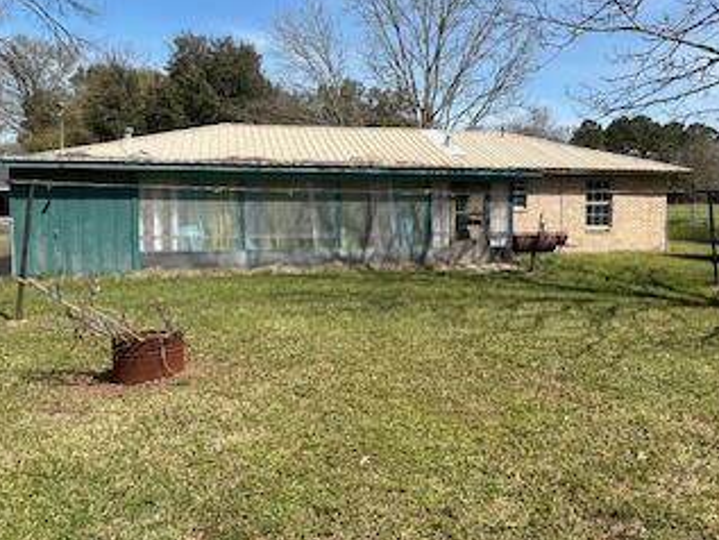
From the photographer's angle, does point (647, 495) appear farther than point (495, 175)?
No

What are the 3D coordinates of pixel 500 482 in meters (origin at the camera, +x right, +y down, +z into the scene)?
(0.83, 1.23, 4.46)

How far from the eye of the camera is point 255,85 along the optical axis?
37.9m

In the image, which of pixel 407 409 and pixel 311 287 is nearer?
pixel 407 409

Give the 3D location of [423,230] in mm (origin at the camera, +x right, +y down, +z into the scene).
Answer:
(1468, -917, 17238)

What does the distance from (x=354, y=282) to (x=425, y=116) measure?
73.2 ft

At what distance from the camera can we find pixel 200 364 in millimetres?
7691

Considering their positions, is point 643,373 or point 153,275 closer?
point 643,373

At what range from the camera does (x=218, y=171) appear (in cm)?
1574

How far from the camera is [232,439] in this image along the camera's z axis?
5.44m

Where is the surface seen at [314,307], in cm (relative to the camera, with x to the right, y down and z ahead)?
(-62, 52, 1120)

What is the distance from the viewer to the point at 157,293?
500 inches

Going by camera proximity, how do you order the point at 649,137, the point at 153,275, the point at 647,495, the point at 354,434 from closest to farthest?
the point at 647,495 < the point at 354,434 < the point at 153,275 < the point at 649,137

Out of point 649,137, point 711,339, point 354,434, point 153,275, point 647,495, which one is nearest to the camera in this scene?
point 647,495

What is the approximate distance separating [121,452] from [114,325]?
207 centimetres

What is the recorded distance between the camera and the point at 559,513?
4.00 metres

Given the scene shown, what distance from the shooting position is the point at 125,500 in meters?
4.46

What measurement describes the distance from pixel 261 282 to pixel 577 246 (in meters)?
10.9

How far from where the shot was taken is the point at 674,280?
1410 centimetres

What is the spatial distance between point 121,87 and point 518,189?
25774mm

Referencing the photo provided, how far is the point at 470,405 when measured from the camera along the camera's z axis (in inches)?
238

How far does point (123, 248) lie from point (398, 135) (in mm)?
8952

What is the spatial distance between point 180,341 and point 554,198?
1598 centimetres
